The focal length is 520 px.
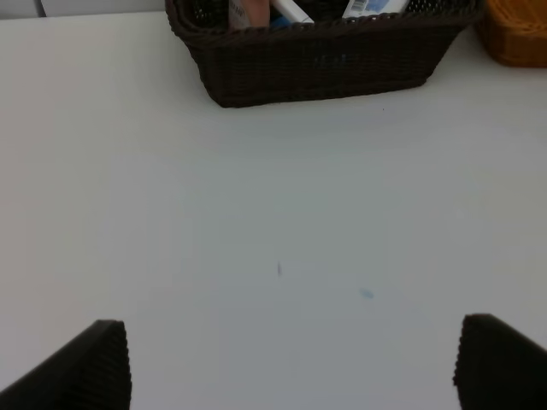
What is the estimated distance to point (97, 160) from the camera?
45.5 centimetres

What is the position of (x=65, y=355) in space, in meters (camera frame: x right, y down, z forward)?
(-0.041, 0.028, 0.101)

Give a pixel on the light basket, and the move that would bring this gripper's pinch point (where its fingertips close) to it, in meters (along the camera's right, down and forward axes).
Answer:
(518, 38), offset (0.235, -0.198, 0.396)

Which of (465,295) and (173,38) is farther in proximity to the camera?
(173,38)

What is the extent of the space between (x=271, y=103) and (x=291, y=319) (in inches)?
9.11

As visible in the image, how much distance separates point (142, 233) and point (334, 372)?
18.1cm

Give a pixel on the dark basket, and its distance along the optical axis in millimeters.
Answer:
[325,60], 462 millimeters

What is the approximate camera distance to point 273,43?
430 mm

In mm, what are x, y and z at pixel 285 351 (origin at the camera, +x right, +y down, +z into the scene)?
(5, 96, 348)

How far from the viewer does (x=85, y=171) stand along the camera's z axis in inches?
17.58

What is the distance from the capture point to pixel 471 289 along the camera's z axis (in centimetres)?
38.2

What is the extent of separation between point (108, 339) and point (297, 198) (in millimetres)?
329

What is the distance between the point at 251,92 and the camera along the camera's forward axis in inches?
19.16

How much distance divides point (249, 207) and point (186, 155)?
0.082m

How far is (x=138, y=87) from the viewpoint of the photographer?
0.518 m

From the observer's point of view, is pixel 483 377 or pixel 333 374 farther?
pixel 333 374

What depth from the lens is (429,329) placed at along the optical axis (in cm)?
36.1

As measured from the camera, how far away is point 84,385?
9.9 cm

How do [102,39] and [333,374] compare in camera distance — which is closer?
[333,374]
